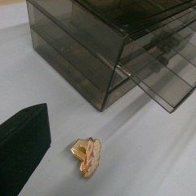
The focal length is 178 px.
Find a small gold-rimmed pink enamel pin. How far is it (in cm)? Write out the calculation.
Location: (87, 156)
Edges: (82, 140), (96, 170)
Size in the image = sqrt((96 - 82)^2 + (170 - 140)^2) = 33 px
Physical size ≈ 3.1 cm
Distance from the camera = focal length * physical size / size in the image = 178 * 3.1 / 33 = 16.7 cm
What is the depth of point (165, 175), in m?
0.19
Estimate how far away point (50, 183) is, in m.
0.16
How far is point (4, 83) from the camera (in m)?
0.20
